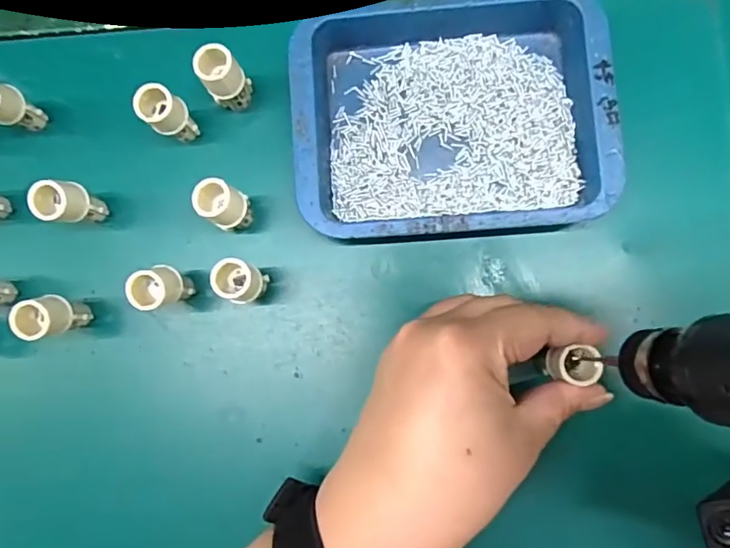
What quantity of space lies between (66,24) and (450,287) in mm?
261

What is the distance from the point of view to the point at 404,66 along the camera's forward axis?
28.4cm

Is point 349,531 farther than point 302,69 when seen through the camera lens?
No

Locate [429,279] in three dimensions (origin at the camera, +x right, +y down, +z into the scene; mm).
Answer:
(34, 3, 281)

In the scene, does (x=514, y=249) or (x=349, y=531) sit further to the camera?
(x=514, y=249)

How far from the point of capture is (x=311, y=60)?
0.877 feet

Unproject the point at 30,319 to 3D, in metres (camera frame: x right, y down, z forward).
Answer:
(-0.160, 0.022, 0.253)

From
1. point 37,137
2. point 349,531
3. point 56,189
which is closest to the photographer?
point 349,531

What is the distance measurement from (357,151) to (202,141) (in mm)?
88

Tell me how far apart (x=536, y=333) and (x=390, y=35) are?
177 millimetres

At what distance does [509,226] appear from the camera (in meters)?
0.255

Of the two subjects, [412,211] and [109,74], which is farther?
[109,74]

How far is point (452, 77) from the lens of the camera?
0.278 m

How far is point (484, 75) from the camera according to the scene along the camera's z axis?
0.904 ft

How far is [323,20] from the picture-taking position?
0.270m

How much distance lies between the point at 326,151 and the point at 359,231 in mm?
53

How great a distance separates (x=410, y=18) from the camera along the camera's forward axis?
0.272 meters

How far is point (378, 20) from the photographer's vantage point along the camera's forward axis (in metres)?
0.276

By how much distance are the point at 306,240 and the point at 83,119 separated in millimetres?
144

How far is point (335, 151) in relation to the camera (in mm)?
283

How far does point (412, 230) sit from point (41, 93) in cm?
22.5

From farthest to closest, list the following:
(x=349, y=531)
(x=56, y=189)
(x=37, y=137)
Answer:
(x=37, y=137) > (x=56, y=189) > (x=349, y=531)

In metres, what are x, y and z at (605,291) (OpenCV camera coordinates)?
(0.124, 0.009, 0.274)
